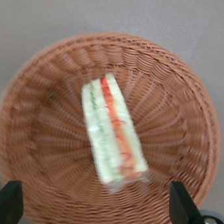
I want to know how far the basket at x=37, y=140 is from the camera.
approximately 36.2 cm
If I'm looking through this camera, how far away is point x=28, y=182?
approximately 35.4 cm
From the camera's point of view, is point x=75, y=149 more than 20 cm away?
yes
